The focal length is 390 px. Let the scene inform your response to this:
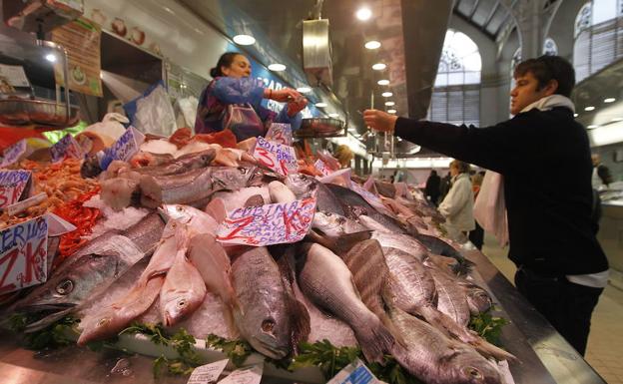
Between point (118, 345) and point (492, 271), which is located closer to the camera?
point (118, 345)

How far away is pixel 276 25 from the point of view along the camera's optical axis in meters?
5.12

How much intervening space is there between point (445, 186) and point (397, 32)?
10260mm

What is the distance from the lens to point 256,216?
1581 millimetres

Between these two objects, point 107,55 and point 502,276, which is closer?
point 502,276

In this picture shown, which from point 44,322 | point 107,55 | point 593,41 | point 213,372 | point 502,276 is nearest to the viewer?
point 213,372

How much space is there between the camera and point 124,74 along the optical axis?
4590 millimetres

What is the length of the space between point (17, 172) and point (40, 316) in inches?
49.2

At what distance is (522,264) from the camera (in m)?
2.45

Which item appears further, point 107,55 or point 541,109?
point 107,55

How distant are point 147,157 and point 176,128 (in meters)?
2.22

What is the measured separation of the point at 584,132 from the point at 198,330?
2.43 meters

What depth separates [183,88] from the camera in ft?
16.7

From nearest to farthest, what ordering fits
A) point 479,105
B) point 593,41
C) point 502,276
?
point 502,276, point 593,41, point 479,105

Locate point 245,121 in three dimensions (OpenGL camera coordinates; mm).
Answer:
(-535, 571, -3129)

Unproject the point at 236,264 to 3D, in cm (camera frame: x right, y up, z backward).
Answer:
(-27, -26, -138)

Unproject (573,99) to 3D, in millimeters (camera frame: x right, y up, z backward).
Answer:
(6354, 2251, -9414)

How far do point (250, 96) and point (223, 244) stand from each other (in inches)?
72.6

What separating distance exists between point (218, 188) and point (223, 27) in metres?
4.48

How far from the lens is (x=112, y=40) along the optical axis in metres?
4.01

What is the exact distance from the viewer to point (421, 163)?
105ft

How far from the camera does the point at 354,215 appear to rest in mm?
2031

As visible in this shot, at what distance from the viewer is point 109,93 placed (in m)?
4.48
